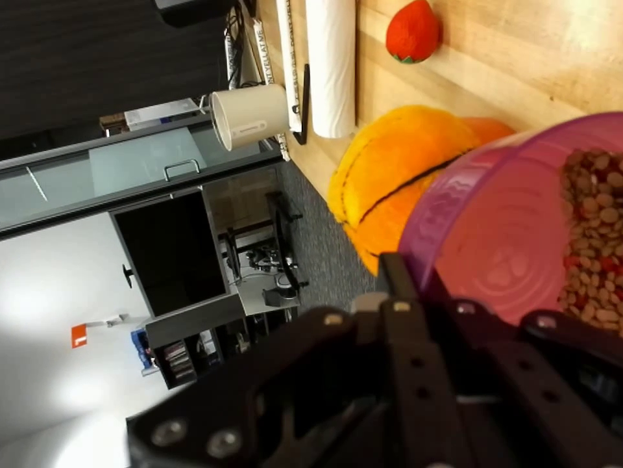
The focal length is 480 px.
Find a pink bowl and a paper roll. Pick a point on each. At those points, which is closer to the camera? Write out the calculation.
Pink bowl: pixel (487, 233), depth ≈ 19.0 cm
Paper roll: pixel (337, 99), depth ≈ 55.6 cm
Comparison: 19.0 < 55.6
Answer: pink bowl
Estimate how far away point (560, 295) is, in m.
0.198
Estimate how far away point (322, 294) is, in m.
4.665
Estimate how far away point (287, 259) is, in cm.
522.1
